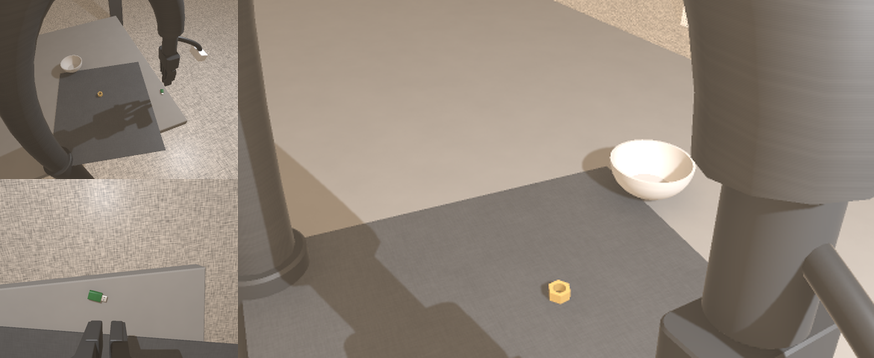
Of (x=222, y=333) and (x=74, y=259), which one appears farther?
(x=222, y=333)

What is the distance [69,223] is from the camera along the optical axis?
818mm

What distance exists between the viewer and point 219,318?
953 mm

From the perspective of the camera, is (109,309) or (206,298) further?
(206,298)

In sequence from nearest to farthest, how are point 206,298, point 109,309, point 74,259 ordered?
1. point 109,309
2. point 74,259
3. point 206,298

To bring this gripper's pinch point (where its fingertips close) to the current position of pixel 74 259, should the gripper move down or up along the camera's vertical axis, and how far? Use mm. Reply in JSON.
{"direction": "up", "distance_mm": 107}

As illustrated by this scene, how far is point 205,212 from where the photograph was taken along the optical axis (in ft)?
2.684

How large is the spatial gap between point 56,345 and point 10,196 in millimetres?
897

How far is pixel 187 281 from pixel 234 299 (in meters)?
0.983

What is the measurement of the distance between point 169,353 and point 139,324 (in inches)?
2.60

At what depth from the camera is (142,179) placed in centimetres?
77.8

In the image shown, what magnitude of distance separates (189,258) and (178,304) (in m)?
0.749

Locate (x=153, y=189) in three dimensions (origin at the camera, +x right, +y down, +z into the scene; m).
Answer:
(0.183, -0.421, 0.789)

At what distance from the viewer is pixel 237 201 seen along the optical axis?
809 millimetres

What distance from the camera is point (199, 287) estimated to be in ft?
0.661

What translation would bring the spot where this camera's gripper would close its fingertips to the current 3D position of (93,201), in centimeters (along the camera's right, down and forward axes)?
(-12.9, -41.7, 67.4)

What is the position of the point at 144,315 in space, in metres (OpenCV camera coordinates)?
(0.036, 0.066, 0.209)

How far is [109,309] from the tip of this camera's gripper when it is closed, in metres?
0.084

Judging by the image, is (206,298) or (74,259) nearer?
(74,259)

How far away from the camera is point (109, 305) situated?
20.5 cm

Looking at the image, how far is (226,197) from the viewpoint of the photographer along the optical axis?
80.4cm

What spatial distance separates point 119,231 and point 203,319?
0.691 metres

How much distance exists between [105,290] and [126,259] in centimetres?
67.2

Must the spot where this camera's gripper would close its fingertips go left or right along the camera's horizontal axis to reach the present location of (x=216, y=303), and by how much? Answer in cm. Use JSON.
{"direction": "right", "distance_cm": 62.1}

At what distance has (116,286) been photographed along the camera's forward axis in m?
0.199

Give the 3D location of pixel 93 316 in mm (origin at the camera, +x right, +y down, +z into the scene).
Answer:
(-36, 68, 208)

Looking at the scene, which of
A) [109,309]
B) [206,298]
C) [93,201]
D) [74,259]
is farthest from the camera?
[206,298]
